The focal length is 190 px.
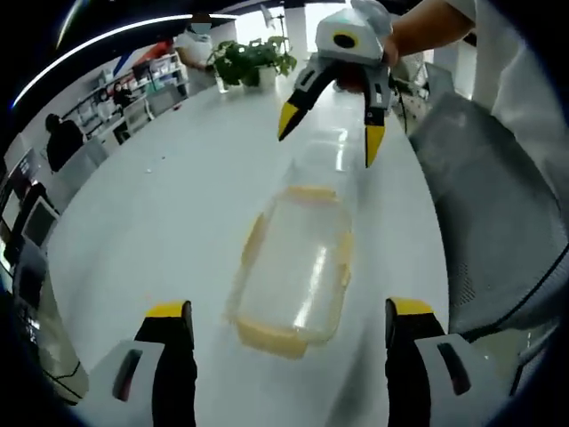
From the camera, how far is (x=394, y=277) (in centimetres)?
17.5

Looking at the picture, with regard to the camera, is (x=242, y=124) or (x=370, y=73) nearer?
(x=370, y=73)

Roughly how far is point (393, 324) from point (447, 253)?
0.203 m

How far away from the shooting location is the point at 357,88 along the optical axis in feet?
0.677

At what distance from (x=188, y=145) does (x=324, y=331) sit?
49.7cm

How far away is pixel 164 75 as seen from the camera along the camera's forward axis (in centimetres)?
298.7

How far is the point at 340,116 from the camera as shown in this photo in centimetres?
44.9

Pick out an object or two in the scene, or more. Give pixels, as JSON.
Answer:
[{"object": "grey mesh chair", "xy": [493, 222]}, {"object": "clear rectangular plastic food container", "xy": [292, 270]}]

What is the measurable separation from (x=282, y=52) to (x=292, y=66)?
0.393 ft

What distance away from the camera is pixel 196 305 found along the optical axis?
0.170 m

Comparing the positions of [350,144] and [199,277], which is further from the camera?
[350,144]

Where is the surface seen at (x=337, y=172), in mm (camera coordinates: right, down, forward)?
(77, -68, 293)

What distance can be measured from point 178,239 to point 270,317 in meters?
0.165

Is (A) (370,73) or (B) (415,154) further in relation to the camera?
(B) (415,154)

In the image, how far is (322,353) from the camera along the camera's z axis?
13.5cm

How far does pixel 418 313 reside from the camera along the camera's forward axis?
7.2 cm

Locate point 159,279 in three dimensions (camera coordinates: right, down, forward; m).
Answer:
(-0.166, 0.084, 0.190)

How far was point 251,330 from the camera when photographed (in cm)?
15.4
